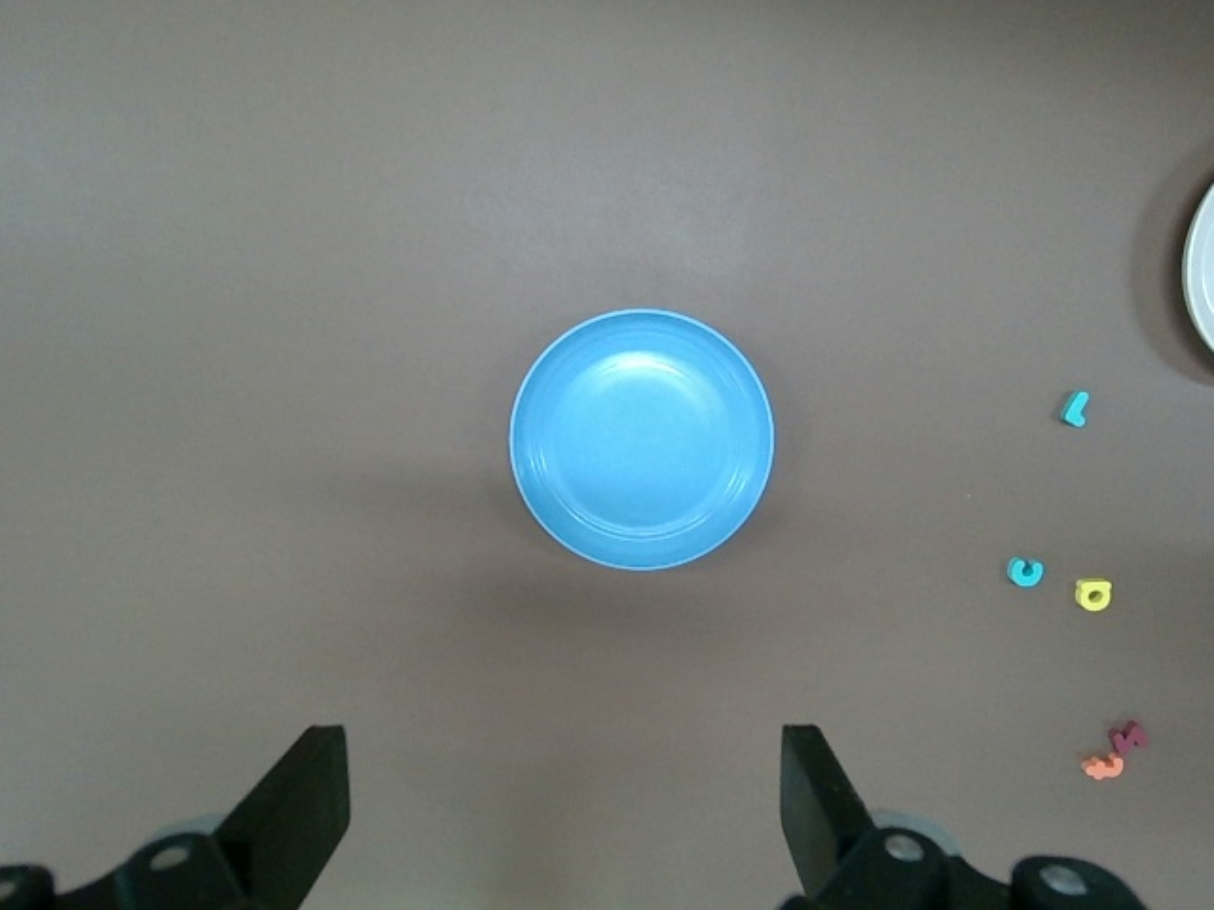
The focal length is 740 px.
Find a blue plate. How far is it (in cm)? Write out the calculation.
Pixel: (642, 431)
Endpoints: (511, 439), (772, 439)
Span in pixels = 772 - 511 = 261 px
True span ≈ 19.6 cm
Depth = focal length * true span / span in pixels = 740 * 19.6 / 261 = 55.6 cm
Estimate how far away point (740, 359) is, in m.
0.541
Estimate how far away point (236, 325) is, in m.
0.560
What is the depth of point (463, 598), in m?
0.596
